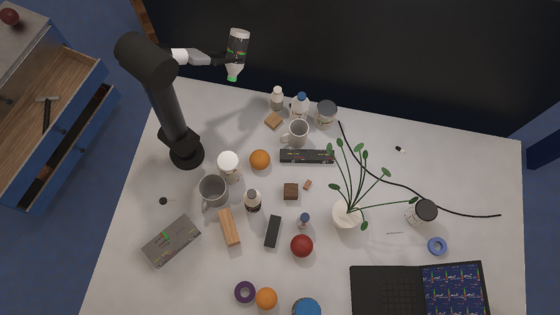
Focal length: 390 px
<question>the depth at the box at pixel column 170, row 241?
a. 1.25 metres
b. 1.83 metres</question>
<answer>a</answer>
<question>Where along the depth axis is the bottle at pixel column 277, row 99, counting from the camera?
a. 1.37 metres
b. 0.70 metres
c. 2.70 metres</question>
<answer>a</answer>
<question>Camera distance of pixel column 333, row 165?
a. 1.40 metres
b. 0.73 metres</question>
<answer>a</answer>
